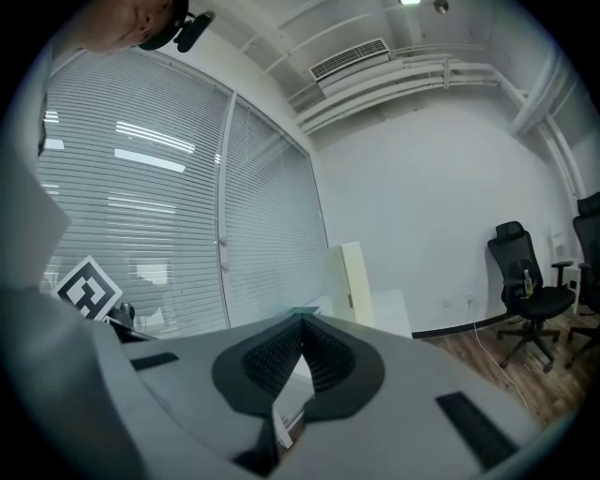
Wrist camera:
Q1. What's the camera depth reading for point (336, 221) (cm)? Round it. Spell it out.
A1. One hundred fifty-one centimetres

Q2. Which sits further from the lens, point (175, 229) or point (381, 267)?
A2. Point (381, 267)

Q3. Can you tell how far point (193, 135) is from the camera (cm)? Round it. Spell it out.
A3. Forty-nine centimetres

Q4. In this picture, how far from the camera is point (386, 265) (cm)? Round it. Spell it out.
A4. One hundred twenty-five centimetres

Q5. Between point (305, 114) and point (175, 229), how far is it (cm)? Round it. Spell it out.
A5. One hundred eighty-six centimetres

